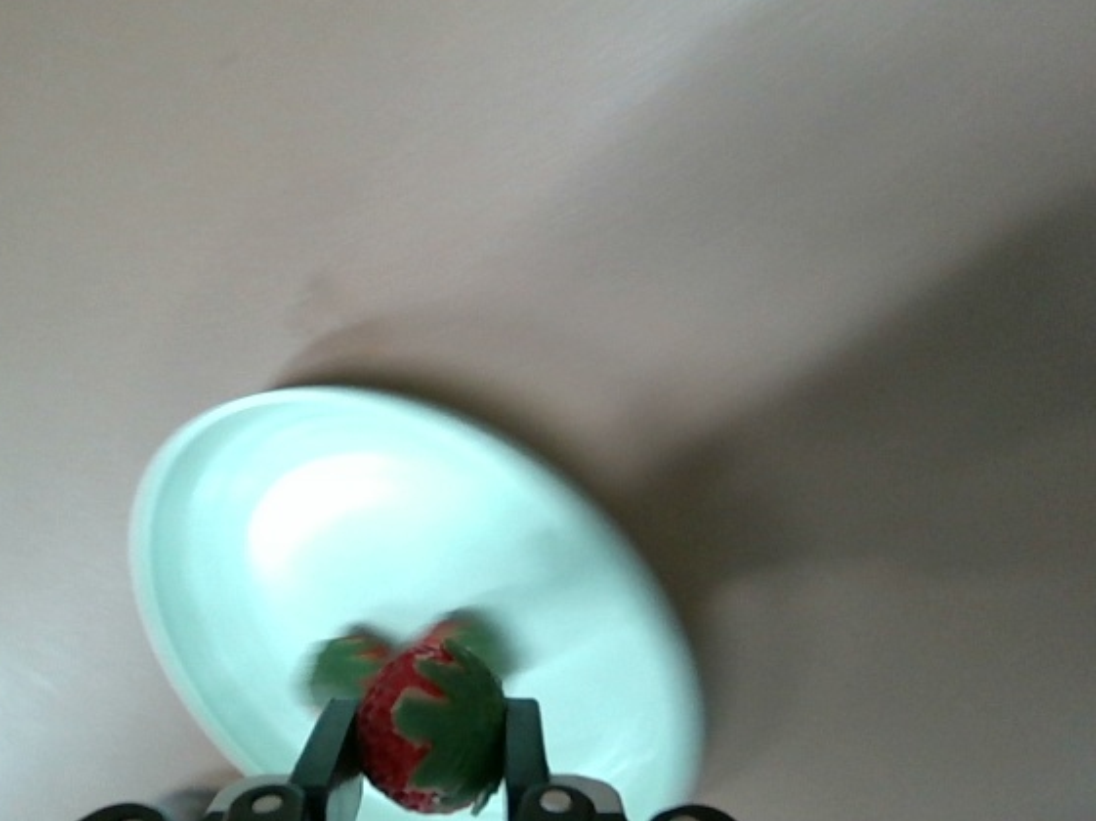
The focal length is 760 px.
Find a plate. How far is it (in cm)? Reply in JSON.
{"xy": [303, 515], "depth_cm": 25.5}
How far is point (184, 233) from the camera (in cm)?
23.1
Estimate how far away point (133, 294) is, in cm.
25.0
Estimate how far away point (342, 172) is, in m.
0.202
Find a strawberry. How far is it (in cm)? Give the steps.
Pixel: (434, 706)
Edge pixels: (429, 644), (429, 812)
Apparent size = 812 - 644 = 168 px
Physical size ~ 3.1 cm
Depth = focal length * physical size / apparent size = 760 * 3.1 / 168 = 14.0 cm
